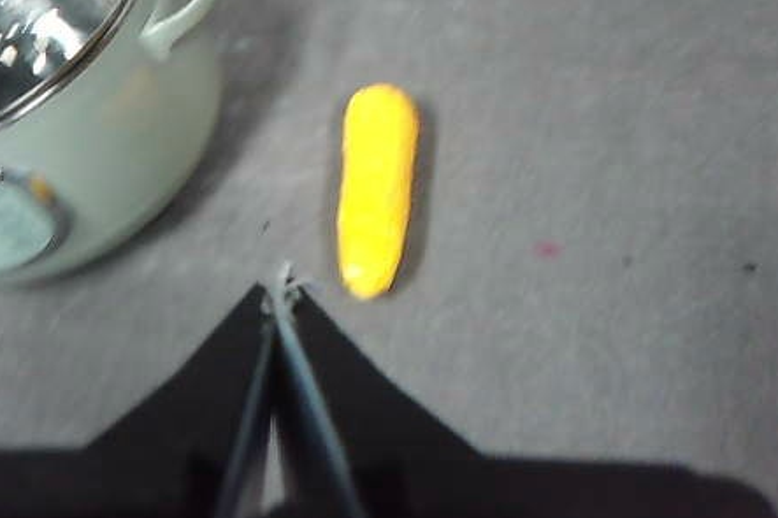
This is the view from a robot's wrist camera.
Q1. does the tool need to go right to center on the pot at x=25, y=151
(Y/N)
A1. N

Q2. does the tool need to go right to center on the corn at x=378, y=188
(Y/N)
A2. Y

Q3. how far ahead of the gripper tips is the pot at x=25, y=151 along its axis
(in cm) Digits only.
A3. 26.5

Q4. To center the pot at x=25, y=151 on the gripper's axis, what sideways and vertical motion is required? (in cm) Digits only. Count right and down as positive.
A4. (-13.0, 7.3)

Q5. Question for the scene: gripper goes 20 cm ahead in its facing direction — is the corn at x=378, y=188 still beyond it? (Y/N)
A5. Y

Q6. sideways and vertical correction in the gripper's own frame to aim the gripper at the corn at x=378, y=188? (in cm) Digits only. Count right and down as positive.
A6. (5.0, 10.0)

